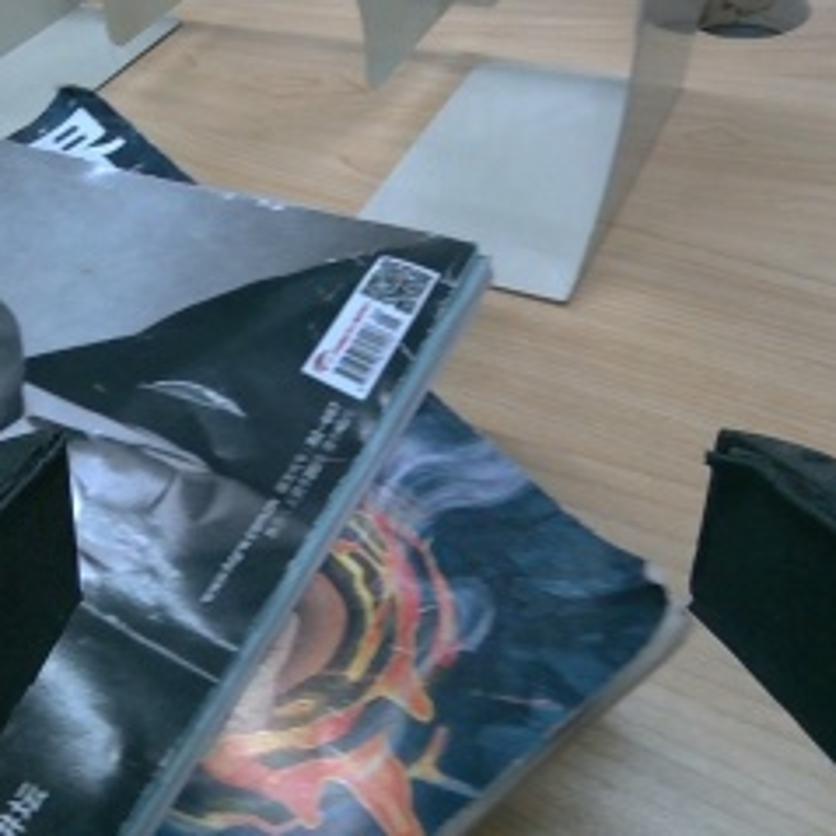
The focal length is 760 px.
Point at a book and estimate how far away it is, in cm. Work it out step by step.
Position in the image: (480, 624)
Opposite edges: (296, 612), (532, 762)
Span in pixels = sqrt((532 - 296)^2 + (762 - 612)^2) = 280 px
Real span ≈ 4.4 cm
Depth = focal length * real span / span in pixels = 760 * 4.4 / 280 = 11.9 cm
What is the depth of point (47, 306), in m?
0.189
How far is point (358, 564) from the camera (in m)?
0.138
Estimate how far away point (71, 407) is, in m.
0.166
